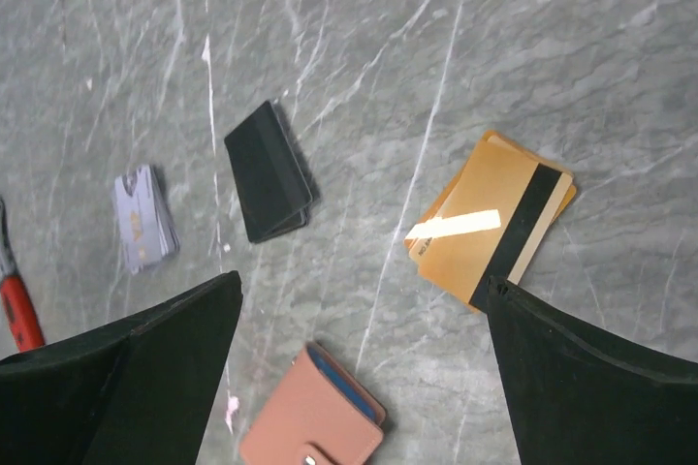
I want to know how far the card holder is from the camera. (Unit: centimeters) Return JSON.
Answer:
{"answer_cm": 27.5}
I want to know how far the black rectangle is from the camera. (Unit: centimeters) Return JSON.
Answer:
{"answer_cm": 30.5}
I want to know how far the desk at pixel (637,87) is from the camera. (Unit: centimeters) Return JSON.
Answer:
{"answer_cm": 20.2}
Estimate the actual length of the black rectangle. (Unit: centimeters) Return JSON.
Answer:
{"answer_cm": 9.6}
